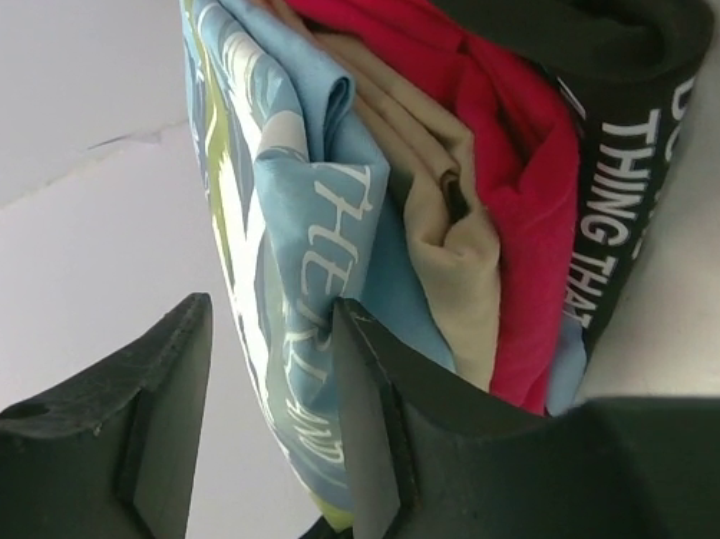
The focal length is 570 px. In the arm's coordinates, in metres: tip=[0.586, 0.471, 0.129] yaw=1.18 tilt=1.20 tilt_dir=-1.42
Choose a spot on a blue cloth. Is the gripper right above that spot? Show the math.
Blue cloth: at (306, 227)
Going straight down, the gripper lands at: (289, 296)
Gap right in the image: about -0.012 m, ignoring height (the point only appears right of the landing spot because of the viewpoint)
Gap up in the image: about 0.014 m
Image right, in the arm's axes = (cos(yaw), sin(yaw)) = (cos(1.18), sin(1.18)) = (0.381, 0.925)
Image up, in the arm's axes = (-sin(yaw), cos(yaw)) = (-0.925, 0.381)
Move = gap right * image right + gap up * image up = -0.012 * (0.381, 0.925) + 0.014 * (-0.925, 0.381) = (-0.018, -0.006) m
Target = tip + move = (0.586, 0.471) + (-0.018, -0.006) = (0.568, 0.465) m
Length of the move = sqrt((-0.018)^2 + (-0.006)^2) = 0.019 m
Lined up (within 0.02 m)? 0.019 < 0.02, so yes
